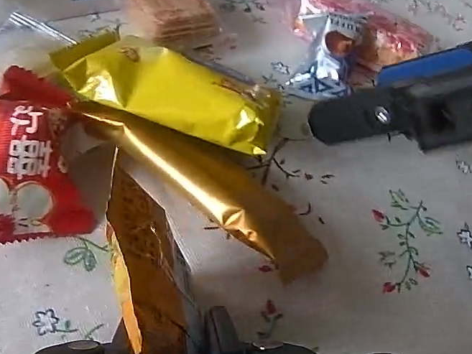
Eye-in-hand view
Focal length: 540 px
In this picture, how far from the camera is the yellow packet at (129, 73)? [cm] Roughly 19.5 centimeters.
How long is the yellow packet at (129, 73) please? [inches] Roughly 3.4 inches.
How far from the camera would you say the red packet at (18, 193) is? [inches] It's 6.8 inches away.
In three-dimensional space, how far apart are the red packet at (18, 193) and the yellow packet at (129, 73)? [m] About 0.061 meters apart.
